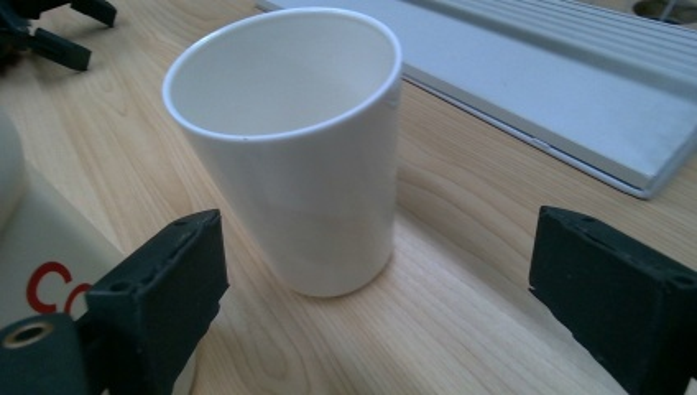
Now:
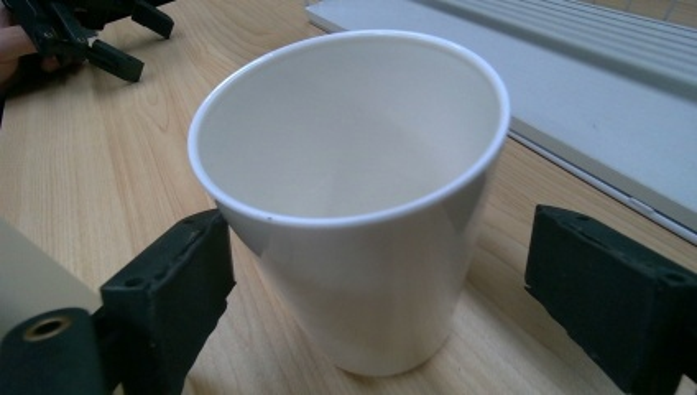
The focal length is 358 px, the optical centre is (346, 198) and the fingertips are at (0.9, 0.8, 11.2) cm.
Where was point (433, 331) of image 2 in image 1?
[378, 249]
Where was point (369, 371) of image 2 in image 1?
[331, 292]
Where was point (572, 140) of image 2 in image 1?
[484, 94]
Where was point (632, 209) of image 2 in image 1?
[533, 147]
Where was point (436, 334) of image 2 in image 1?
[381, 252]
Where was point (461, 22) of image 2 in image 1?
[388, 0]
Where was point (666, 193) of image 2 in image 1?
[561, 133]
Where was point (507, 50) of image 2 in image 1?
[429, 23]
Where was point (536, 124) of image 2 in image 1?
[453, 81]
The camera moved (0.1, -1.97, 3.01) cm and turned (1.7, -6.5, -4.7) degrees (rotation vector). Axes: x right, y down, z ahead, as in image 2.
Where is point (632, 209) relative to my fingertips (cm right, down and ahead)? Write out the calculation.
In image 1: (533, 147)
Lens distortion: small
Without the rotation = (533, 147) rotated by (-1.7, 6.5, 4.7) degrees = (591, 173)
Disparity in x = 591 − 632 = -41 px
Pixels from centre = 591 − 346 = 245 px
Depth = (focal length × move right − pixels from centre × move ahead) ÷ disparity = (358 × 0.1 − 245 × 3.01) ÷ (-41) = (35.8 − 737.45) ÷ (-41) = -701.65 ÷ (-41) = 17.1 cm
Right of the camera = (x − centre x) × depth ÷ focal length = (632 − 346) × 17.1 ÷ 358 = 13.7 cm
Down from the camera = (y − centre y) × depth ÷ focal length = (209 − 198) × 17.1 ÷ 358 = 0.5 cm
From the fingertips = (right, down, depth) − fingertips = (13.7, 0.5, 17.1) − (0.9, 0.8, 11.2) = (12.8, -0.3, 5.9) cm
Is that point where the fingertips would close? no
